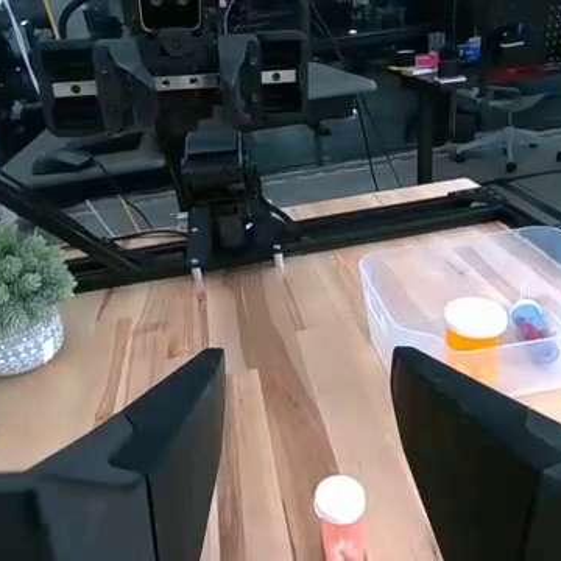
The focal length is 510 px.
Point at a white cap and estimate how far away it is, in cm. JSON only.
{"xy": [338, 504], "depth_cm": 26.0}
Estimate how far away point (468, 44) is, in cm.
233.8
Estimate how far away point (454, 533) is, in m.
0.078
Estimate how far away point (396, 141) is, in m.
3.475
